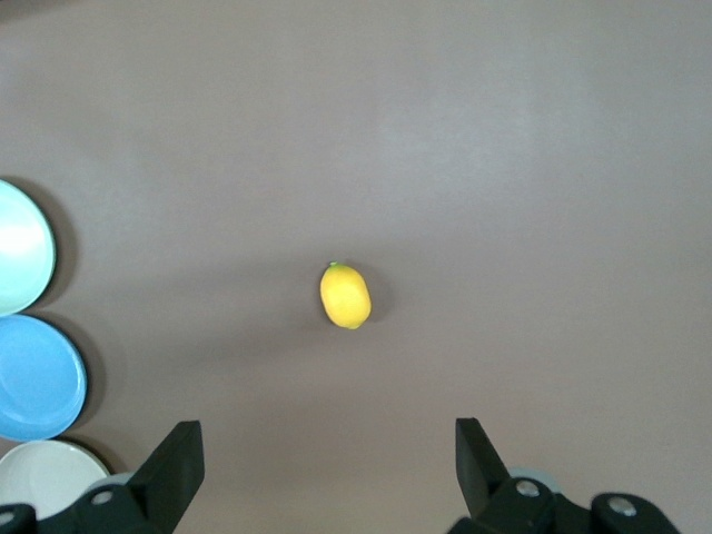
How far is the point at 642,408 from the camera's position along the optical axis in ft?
2.00

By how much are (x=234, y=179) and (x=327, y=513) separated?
1.728 ft

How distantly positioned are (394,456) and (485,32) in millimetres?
602

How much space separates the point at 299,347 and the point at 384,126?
13.06 inches

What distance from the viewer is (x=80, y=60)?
581mm

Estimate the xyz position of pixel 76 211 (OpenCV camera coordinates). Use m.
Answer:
(-0.408, -0.082, 0.616)

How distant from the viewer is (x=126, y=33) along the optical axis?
57.2 cm

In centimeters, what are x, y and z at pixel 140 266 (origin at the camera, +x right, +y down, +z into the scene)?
(-31.7, -0.3, 62.3)

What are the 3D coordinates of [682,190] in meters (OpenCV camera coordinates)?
(0.425, -0.102, 0.559)

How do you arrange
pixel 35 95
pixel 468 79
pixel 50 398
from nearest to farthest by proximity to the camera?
pixel 468 79, pixel 35 95, pixel 50 398

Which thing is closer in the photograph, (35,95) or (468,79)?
(468,79)

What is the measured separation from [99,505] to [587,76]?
642mm

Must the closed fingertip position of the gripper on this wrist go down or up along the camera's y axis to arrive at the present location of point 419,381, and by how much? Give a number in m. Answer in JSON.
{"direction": "down", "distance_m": 0.103}

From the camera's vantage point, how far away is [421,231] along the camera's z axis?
0.59 metres

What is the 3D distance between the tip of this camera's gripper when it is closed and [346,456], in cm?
53.7

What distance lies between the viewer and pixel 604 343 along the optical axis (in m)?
0.60

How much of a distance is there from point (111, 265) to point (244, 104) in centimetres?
30.4

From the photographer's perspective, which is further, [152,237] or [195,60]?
[152,237]

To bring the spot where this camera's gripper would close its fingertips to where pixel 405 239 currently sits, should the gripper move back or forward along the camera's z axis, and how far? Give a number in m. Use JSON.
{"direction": "forward", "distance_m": 0.429}

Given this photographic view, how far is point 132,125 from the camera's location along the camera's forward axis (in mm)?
591

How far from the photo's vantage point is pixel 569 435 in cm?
62.3

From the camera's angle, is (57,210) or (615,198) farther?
(57,210)

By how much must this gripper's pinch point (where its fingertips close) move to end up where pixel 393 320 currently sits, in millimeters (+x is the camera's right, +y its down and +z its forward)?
(60, 14, 449)

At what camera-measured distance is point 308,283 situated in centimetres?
61.2

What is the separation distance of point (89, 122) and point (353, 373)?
20.17 inches

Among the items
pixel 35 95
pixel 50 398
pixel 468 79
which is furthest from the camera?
pixel 50 398

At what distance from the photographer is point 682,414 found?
0.61m
